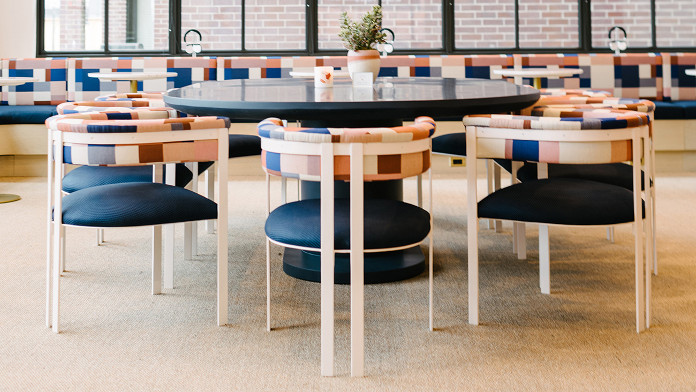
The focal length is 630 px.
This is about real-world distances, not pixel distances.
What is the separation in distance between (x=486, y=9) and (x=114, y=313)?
4.88 m

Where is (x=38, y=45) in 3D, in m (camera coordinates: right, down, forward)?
(-2.83, -1.38, 5.73)

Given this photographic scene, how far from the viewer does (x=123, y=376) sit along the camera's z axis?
5.24 feet

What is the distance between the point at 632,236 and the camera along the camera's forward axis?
9.80ft

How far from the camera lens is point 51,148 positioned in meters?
1.82

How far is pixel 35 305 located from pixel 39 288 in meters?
0.18

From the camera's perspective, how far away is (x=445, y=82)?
292 centimetres

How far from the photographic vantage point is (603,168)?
2400 mm

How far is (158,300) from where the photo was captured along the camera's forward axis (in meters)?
2.17

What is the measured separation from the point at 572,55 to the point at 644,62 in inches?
23.6

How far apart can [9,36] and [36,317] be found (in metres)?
4.56

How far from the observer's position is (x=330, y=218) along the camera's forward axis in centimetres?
158

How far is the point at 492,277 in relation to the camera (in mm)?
2393

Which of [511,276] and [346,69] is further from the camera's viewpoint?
[346,69]

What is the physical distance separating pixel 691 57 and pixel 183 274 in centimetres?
472

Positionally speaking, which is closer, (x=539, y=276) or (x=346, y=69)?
(x=539, y=276)

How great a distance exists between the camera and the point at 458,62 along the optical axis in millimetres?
5176

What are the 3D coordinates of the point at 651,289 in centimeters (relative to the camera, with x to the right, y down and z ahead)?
(105, 32, 216)

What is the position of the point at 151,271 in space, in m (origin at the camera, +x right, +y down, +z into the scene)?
(-0.79, 0.30, 2.51)

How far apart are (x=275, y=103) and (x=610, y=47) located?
4.85m

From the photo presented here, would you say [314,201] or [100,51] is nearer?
[314,201]

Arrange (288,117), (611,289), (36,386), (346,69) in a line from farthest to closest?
(346,69), (611,289), (288,117), (36,386)

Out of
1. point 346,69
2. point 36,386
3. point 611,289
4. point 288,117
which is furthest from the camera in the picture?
point 346,69
